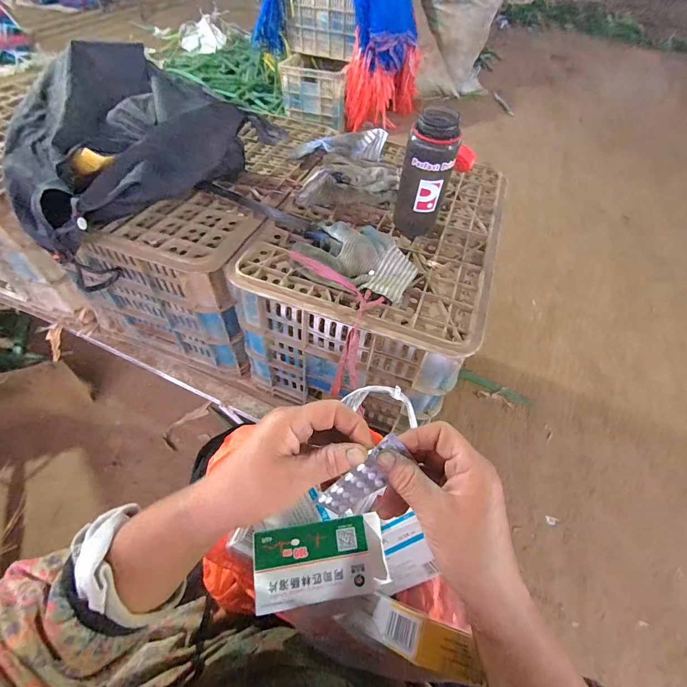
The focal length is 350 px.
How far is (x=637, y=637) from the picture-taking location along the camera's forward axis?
69.3cm

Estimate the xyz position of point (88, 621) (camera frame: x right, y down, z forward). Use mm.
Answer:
(-170, 185, 232)

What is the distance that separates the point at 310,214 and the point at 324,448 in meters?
0.414

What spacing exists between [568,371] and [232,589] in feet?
3.446

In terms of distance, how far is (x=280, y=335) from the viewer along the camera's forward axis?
1.692ft

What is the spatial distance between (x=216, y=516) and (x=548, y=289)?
1.376 m

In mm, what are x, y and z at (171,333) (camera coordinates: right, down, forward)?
(-317, -19, 642)

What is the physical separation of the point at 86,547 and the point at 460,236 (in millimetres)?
581

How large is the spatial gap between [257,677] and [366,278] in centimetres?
41.4

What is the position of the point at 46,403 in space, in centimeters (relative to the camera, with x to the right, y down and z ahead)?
(-71.4, 14.5, 83.6)

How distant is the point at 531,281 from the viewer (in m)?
1.301

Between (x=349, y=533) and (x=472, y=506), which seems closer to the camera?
(x=472, y=506)

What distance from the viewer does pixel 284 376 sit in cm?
59.7

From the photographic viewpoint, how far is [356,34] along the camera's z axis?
167.2 centimetres

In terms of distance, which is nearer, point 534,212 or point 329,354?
point 329,354

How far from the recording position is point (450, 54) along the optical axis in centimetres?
215.4

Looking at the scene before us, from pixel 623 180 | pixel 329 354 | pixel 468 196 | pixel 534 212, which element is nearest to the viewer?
pixel 329 354

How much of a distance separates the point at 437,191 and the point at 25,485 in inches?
42.01

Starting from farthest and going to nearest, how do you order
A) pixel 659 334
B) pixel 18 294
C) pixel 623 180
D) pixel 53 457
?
pixel 623 180, pixel 659 334, pixel 53 457, pixel 18 294

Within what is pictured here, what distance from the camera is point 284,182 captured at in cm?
60.7

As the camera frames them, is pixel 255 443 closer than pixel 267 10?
Yes

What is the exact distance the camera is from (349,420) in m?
0.271

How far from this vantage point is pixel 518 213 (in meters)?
1.600
